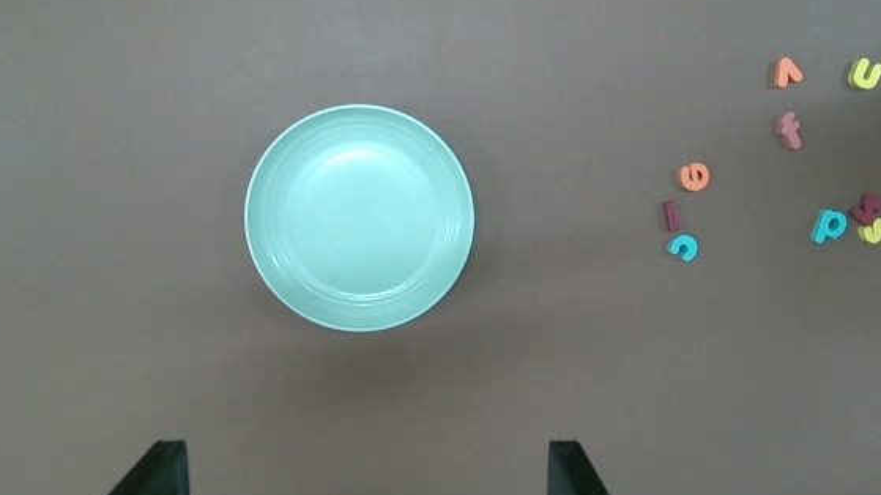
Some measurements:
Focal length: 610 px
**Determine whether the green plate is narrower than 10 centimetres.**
no

